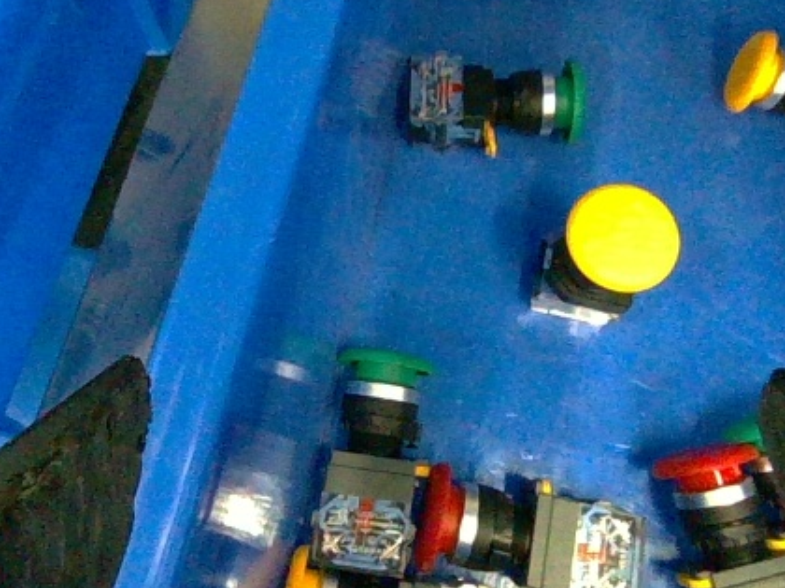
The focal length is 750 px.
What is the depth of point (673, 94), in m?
0.34
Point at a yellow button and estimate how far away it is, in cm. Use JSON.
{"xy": [619, 230], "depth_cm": 23.2}
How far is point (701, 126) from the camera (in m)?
0.34
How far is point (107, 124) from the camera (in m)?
0.31
